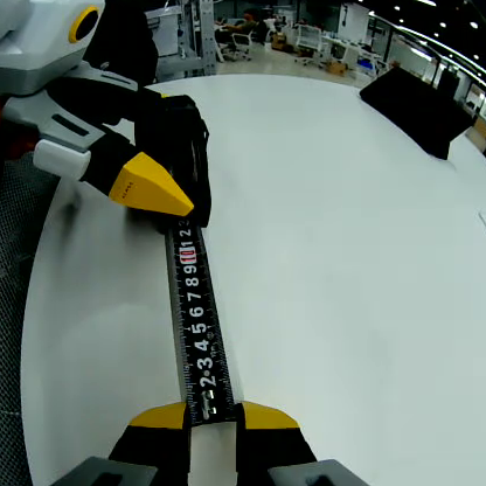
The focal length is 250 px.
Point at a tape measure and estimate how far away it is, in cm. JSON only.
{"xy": [200, 346], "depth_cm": 12.3}
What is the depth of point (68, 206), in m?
0.206
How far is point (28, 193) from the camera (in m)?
0.211
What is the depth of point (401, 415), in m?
0.109
